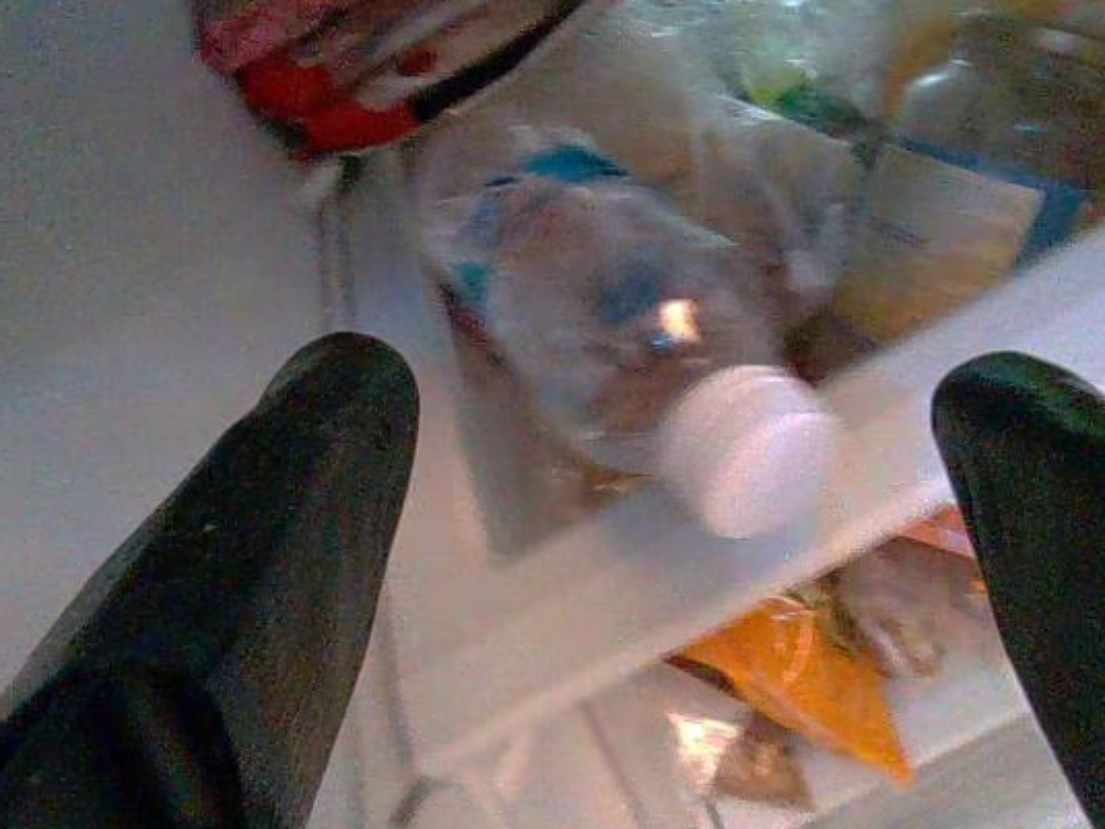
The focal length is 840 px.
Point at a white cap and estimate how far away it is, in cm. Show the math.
Location: (749, 442)
Endpoints: (692, 510), (813, 389)
Size in the image = √((813 - 692)² + (510 - 389)²) = 171 px
Physical size ≈ 3.0 cm
Depth = focal length · physical size / size in the image = 840 · 3.0 / 171 = 14.7 cm
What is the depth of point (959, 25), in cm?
29.4
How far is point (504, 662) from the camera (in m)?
0.166
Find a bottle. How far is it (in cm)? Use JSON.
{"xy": [982, 182], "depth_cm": 27.8}
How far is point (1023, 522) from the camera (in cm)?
8.4
